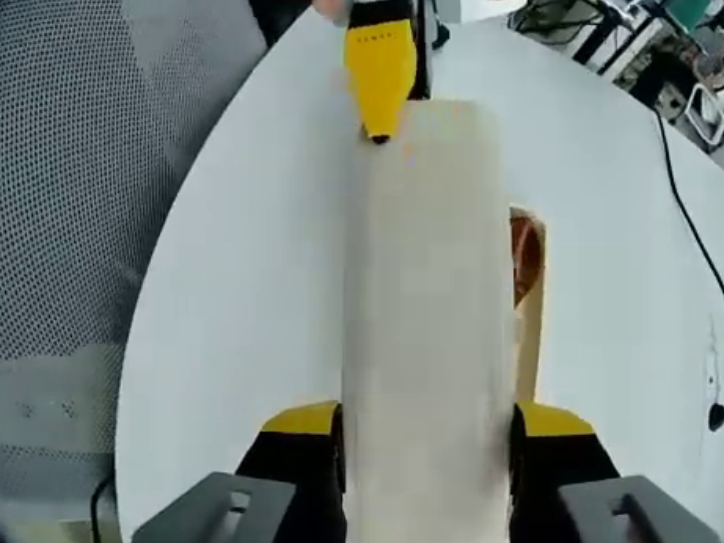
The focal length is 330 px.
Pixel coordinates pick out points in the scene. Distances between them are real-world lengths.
**Next, the distance between pixel <316, 382> and pixel <358, 313>.**
About 4.1 inches.

**distance pixel <610, 429> and pixel <236, 96>**
About 17.2 inches.

**Find the distance between pixel <316, 382> and the camera.**
About 7.6 inches.

**How far into the scene is pixel <358, 313>, counting from the camera?**
About 4.3 inches.

